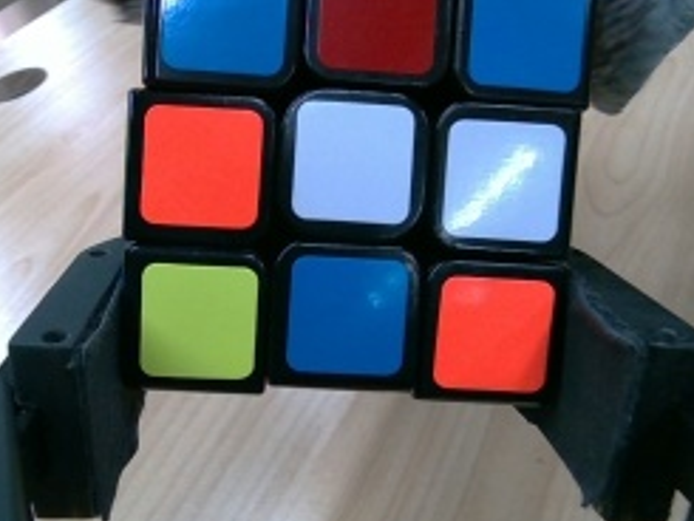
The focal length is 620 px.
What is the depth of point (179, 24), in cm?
8.1
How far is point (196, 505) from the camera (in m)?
0.18
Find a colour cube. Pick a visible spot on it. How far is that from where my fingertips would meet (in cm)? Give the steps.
Where the fingertips would meet: pixel (314, 309), depth ≈ 11.4 cm
Colour cube: pixel (361, 103), depth ≈ 8.1 cm
Forward = object depth − fingertip depth = 8.1 − 11.4 = -3.3 cm
Right of the fingertips ≈ 0.3 cm
Down from the fingertips ≈ -2.9 cm
Total distance = √(forward² + right² + down²) = √((-3.3)² + 0.3² + (-2.9)²) = 4.4 cm
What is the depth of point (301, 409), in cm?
19.9
